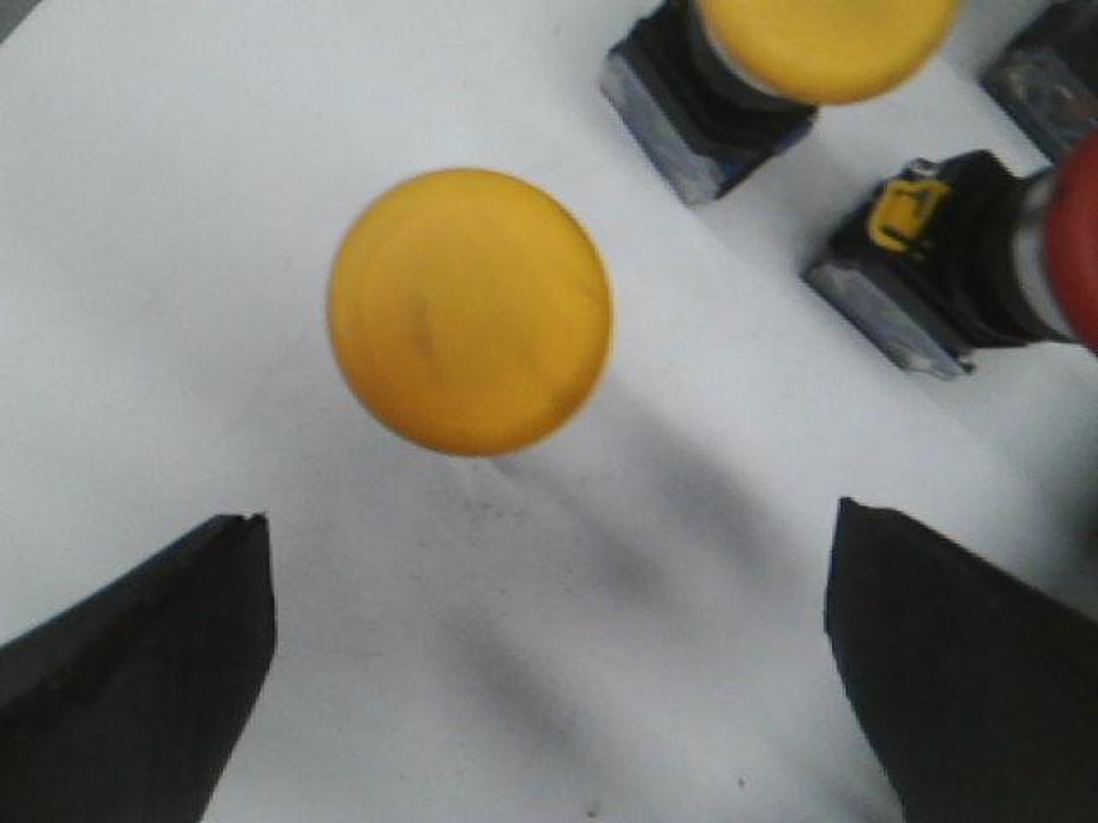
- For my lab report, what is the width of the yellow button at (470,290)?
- 3.8 centimetres.
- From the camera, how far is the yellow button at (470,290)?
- 11.1 centimetres.
